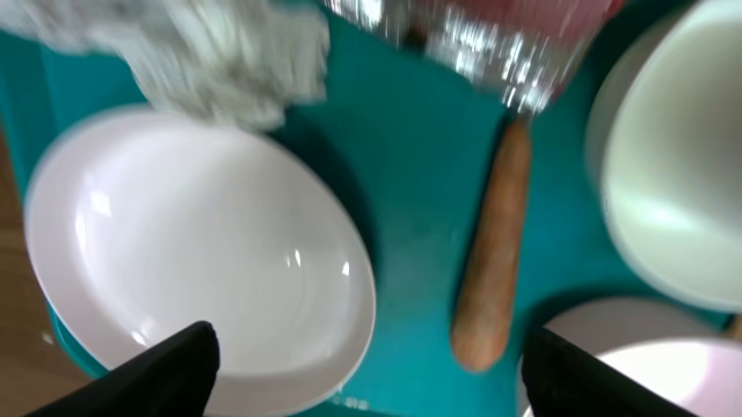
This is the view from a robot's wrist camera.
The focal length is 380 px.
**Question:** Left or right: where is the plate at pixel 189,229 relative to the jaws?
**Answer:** left

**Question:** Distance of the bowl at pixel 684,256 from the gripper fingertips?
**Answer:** about 125 mm

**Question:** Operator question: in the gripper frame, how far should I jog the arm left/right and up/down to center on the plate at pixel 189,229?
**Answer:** 100 mm left and 29 mm down

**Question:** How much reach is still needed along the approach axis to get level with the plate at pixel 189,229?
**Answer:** about 110 mm

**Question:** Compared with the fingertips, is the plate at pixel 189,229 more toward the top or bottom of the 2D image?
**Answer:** top

